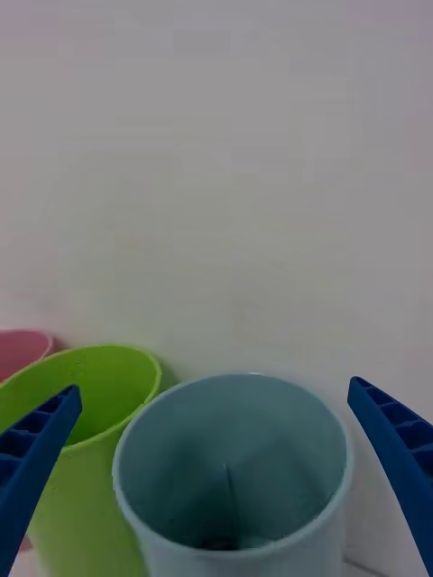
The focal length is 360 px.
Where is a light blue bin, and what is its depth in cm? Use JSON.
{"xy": [266, 475], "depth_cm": 34.2}
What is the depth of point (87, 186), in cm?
34.6
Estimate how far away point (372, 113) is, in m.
0.22
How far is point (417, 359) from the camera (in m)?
0.26
